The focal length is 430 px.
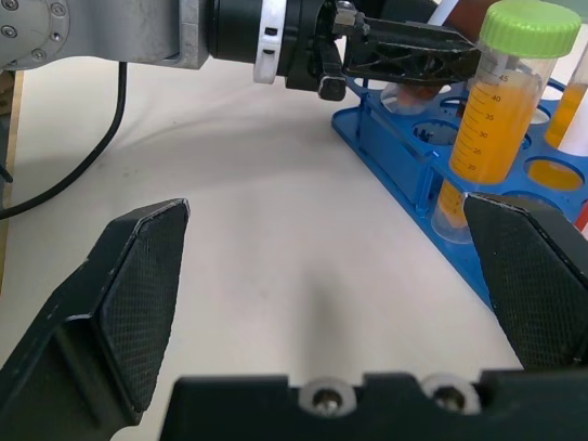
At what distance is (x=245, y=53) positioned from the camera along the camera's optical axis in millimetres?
206

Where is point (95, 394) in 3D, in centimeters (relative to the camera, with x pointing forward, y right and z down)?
(6.5, -3.0, 2.6)

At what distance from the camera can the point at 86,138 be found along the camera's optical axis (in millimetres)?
320

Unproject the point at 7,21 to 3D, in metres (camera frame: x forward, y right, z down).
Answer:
(0.167, -0.115, -0.080)

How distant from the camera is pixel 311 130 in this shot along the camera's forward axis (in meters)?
0.326

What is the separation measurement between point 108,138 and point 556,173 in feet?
0.936

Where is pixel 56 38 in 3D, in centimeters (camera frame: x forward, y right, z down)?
(17.9, -10.1, -7.8)

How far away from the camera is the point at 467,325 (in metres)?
0.202

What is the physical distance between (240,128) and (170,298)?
0.253 metres

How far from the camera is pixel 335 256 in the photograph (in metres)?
0.234

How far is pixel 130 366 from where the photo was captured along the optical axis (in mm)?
70

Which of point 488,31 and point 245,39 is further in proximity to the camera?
point 245,39

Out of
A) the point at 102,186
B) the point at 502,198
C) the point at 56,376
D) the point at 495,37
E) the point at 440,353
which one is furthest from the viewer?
the point at 102,186

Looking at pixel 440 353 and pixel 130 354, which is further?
pixel 440 353

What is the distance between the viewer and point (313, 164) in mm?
296

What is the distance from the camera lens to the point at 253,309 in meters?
0.210

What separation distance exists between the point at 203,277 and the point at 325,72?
118 millimetres

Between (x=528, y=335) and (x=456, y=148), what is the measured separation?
14.3 cm

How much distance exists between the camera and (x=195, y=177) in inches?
11.18

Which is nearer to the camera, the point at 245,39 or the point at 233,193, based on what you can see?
the point at 245,39

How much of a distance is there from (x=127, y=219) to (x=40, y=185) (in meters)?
0.242

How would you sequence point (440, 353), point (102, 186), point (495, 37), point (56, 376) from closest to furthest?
point (56, 376)
point (495, 37)
point (440, 353)
point (102, 186)
